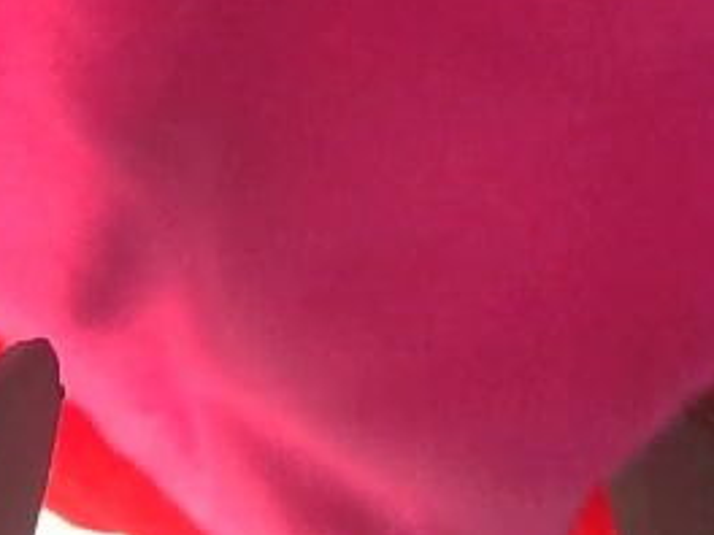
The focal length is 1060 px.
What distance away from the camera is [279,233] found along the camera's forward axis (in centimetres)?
12.5

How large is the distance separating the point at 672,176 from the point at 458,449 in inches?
1.66

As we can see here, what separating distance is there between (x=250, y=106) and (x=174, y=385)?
54 mm

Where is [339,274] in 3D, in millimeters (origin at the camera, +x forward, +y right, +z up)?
(124, -2, -1)

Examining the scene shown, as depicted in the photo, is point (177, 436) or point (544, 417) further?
point (177, 436)

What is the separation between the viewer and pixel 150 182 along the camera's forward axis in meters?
0.13

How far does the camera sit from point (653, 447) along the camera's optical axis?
0.13 metres

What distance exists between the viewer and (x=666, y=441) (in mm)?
127

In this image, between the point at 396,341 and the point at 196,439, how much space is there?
0.166 feet

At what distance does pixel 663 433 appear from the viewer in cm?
12.8

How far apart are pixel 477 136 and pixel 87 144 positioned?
51 millimetres

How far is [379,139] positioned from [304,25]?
0.58 inches

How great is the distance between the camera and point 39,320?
6.28 inches

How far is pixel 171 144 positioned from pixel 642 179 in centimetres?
5.5

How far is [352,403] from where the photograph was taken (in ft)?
0.43

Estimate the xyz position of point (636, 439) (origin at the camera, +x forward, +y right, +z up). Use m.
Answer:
(0.121, 0.031, -0.019)

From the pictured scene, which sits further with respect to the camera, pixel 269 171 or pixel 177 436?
pixel 177 436

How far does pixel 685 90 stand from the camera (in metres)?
0.10

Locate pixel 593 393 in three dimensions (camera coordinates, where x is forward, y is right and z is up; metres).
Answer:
(0.119, 0.026, -0.014)

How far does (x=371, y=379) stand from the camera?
0.13 metres
